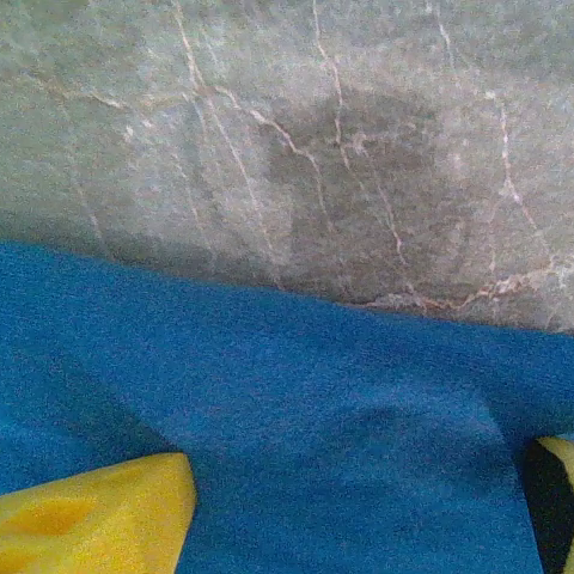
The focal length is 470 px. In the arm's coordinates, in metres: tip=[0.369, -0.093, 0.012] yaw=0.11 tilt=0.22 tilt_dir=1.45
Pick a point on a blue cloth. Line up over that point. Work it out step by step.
Blue cloth: at (353, 439)
Spot straight below the gripper: (355, 462)
Gap right in the image ≈ 0.000 m
Gap up in the image ≈ 0.006 m
Image right, in the arm's axes = (cos(yaw), sin(yaw)) = (cos(0.11), sin(0.11)) = (0.994, 0.110)
Image up, in the arm's axes = (-sin(yaw), cos(yaw)) = (-0.110, 0.994)
Move = gap right * image right + gap up * image up = 0.000 * (0.994, 0.110) + 0.006 * (-0.110, 0.994) = (-0.001, 0.006) m
New position = tip + move = (0.369, -0.093) + (-0.001, 0.006) = (0.368, -0.087) m
Length of the move = sqrt((-0.001)^2 + 0.006^2) = 0.006 m
Lined up before the move (within 0.02 m)? 0.006 < 0.02, so yes
